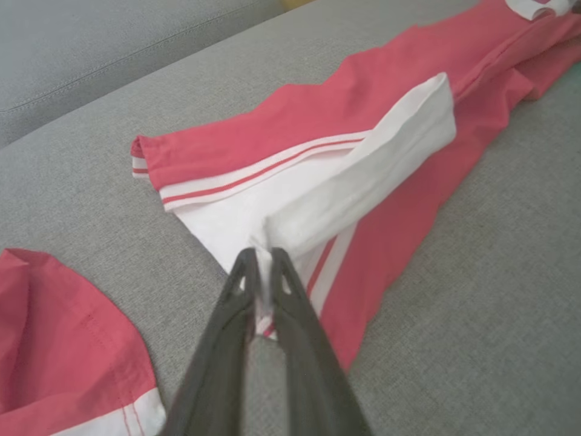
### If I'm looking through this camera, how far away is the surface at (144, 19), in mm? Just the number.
459

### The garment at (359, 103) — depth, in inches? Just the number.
8.3

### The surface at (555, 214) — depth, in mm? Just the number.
200

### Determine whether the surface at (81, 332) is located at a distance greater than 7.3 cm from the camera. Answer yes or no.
Yes

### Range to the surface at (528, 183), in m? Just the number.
0.210

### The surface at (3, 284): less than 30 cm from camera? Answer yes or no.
Yes

